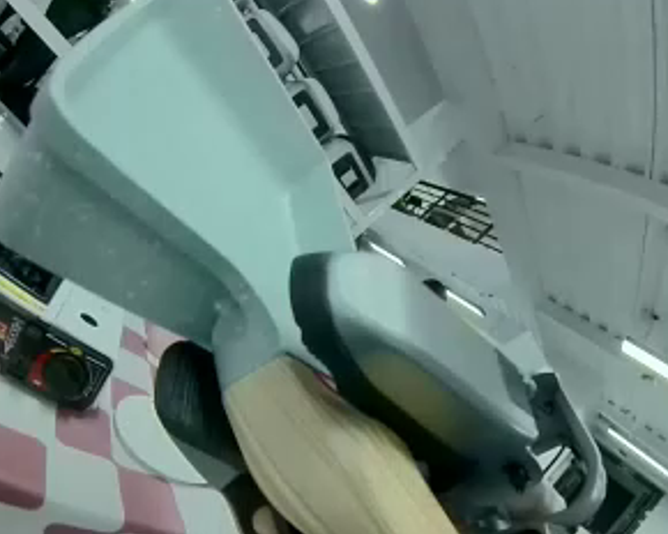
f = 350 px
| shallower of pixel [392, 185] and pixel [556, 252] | pixel [392, 185] |
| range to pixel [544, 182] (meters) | 2.5 |
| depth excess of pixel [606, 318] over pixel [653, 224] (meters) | 1.0 |
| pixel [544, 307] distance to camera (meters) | 3.5 |
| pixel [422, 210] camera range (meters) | 5.8 |
